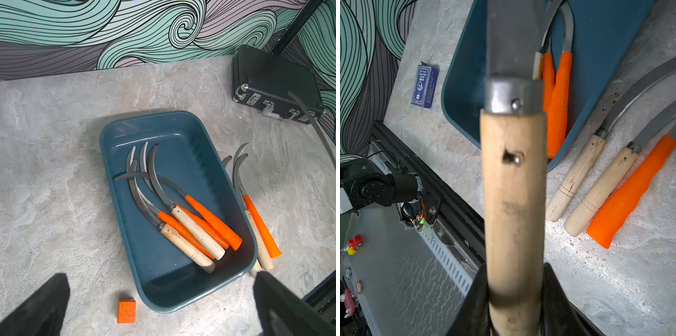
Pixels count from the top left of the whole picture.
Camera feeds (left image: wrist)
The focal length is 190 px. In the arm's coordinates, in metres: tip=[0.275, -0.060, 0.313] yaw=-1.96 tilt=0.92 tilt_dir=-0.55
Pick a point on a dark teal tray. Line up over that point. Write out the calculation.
Dark teal tray: at (172, 127)
Where the gripper would land: (131, 266)
Error right in the picture ≈ 0.087 m
Error up in the picture ≈ 0.302 m
Picture right, in the arm's axes = (cos(yaw), sin(yaw)) = (cos(-1.96), sin(-1.96)) = (-0.379, -0.925)
Picture up, in the arm's axes = (-sin(yaw), cos(yaw)) = (0.925, -0.379)
Move = error right * picture right + error up * picture up = 0.087 * (-0.379, -0.925) + 0.302 * (0.925, -0.379) = (0.246, -0.195) m
Goal = tip + move = (0.275, -0.060) + (0.246, -0.195) = (0.521, -0.255) m
Length of the move = sqrt(0.246^2 + (-0.195)^2) = 0.314 m
Lined up already (within 0.02 m)? 0.314 >= 0.02, so no
